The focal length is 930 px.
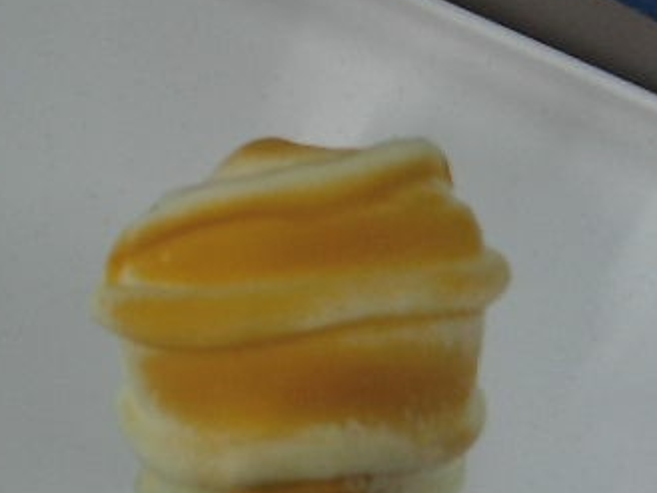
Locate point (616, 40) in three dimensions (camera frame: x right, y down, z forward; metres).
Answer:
(0.062, -0.045, 0.208)

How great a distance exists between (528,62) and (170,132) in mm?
79

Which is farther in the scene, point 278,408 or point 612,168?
point 612,168

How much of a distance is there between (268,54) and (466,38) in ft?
0.14

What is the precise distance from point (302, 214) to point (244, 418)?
0.105 ft

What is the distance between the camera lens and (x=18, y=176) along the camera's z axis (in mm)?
204

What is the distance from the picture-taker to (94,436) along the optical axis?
226 millimetres

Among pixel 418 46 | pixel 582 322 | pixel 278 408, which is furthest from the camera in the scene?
pixel 582 322

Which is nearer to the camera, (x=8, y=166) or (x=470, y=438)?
(x=470, y=438)

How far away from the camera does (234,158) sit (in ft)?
0.50

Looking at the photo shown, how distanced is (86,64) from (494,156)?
93mm

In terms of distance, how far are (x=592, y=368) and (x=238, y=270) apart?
12.2cm

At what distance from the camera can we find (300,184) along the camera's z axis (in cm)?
14.3

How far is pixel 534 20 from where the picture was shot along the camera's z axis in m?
0.20

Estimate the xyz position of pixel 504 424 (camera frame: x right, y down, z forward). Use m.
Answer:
(0.043, 0.044, 0.234)

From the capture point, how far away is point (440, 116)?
0.683 feet

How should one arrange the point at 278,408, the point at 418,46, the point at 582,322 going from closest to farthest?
the point at 278,408 < the point at 418,46 < the point at 582,322

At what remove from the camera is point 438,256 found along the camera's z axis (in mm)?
146

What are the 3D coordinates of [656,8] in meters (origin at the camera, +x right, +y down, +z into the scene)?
(0.070, -0.051, 0.207)

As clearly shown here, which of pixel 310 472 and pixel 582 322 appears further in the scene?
pixel 582 322

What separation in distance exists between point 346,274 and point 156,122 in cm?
8.2

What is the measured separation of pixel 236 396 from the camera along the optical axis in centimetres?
14.0

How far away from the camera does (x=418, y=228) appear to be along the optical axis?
5.72 inches
